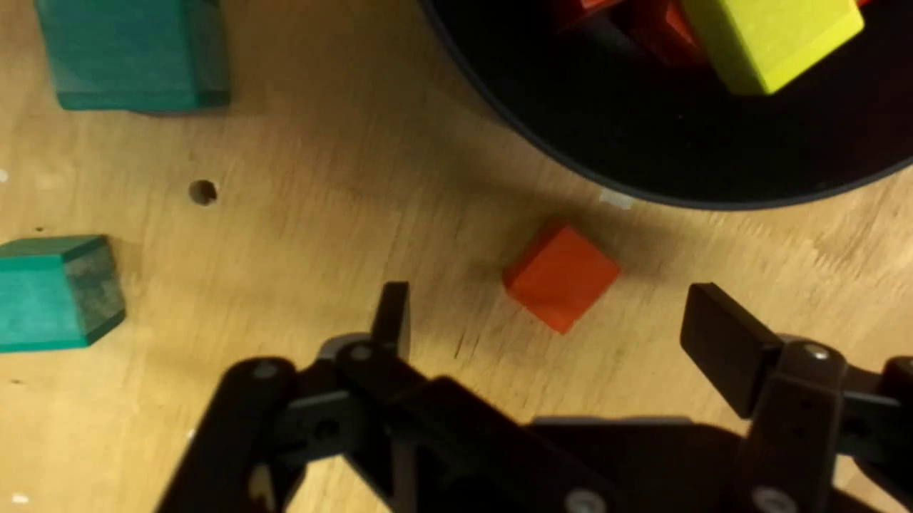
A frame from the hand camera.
| range to the red block near (563,282) | 7 inches. |
